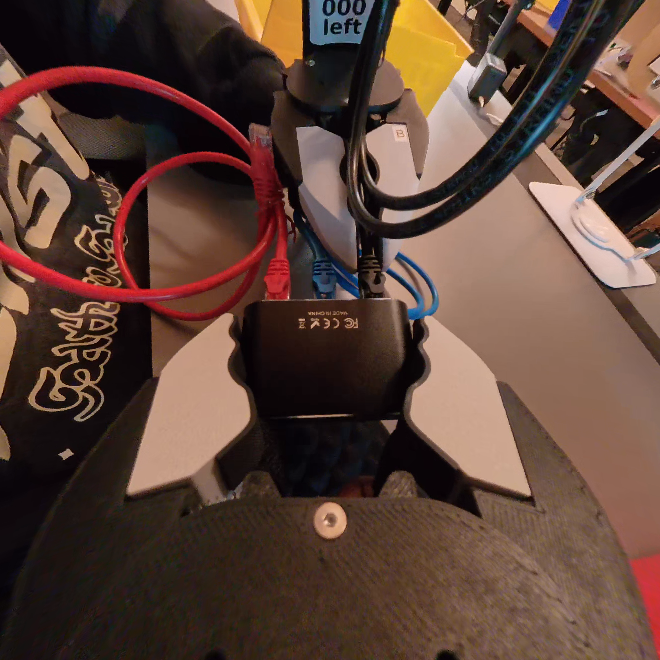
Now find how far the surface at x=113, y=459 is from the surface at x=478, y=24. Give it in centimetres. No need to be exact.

310

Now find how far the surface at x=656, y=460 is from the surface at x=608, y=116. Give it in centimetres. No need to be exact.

185

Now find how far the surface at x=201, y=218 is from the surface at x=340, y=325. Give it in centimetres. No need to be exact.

21

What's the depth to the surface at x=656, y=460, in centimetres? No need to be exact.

28

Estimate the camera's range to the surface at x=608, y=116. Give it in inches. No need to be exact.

52

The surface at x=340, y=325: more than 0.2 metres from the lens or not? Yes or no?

No.

